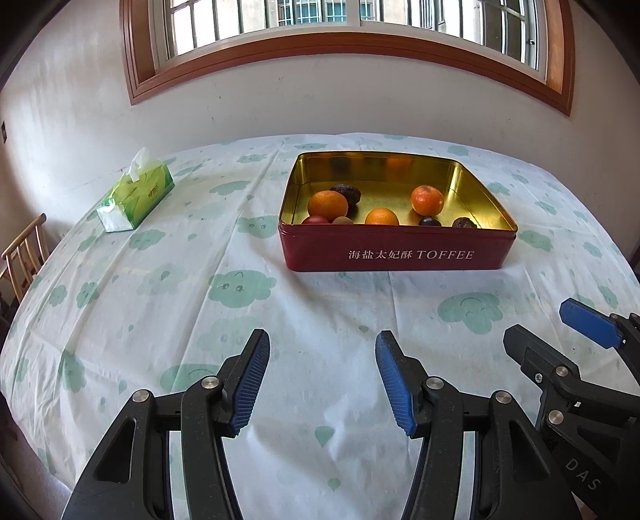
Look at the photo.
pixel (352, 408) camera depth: 14.1cm
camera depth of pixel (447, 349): 16.5cm
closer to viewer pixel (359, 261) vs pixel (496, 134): pixel (359, 261)
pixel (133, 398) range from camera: 5.8cm
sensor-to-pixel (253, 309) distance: 20.0cm
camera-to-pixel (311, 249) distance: 20.8cm
